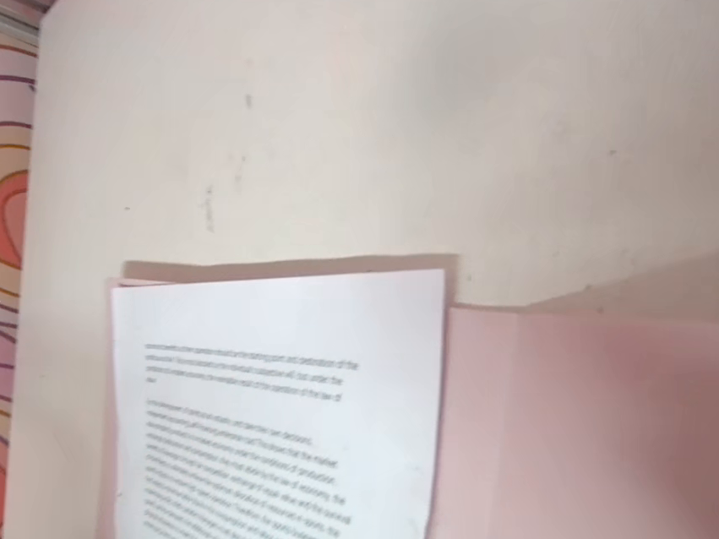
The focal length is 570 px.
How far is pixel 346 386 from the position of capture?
196 millimetres

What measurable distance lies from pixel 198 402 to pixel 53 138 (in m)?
0.310

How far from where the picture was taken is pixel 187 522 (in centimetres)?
25.0

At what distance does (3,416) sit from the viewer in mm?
511

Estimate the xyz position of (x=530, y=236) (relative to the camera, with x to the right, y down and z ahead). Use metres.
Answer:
(0.044, -0.007, 0.161)

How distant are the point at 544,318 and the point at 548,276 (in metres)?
0.010

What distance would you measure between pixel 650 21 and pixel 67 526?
397 mm

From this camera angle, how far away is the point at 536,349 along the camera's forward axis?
0.154 metres

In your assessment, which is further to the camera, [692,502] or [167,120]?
[167,120]

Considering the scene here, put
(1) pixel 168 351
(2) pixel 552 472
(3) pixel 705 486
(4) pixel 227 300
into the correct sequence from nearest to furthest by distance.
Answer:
1. (3) pixel 705 486
2. (2) pixel 552 472
3. (4) pixel 227 300
4. (1) pixel 168 351

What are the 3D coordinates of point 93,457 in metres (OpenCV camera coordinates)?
(-0.170, 0.112, 0.332)

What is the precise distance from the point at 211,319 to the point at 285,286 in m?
0.054

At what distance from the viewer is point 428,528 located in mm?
165

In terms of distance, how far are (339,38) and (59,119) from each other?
12.75 inches

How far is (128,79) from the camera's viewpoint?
0.365 meters

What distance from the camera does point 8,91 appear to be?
545 millimetres

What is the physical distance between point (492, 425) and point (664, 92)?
8.5 centimetres

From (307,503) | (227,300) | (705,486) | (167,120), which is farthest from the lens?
(167,120)

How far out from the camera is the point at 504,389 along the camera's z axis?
157 mm

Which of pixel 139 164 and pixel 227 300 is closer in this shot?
pixel 227 300

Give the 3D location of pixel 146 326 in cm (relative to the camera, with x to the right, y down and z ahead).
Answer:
(-12.0, 3.0, 30.4)

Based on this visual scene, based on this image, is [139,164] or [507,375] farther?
[139,164]

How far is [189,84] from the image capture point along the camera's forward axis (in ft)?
1.002
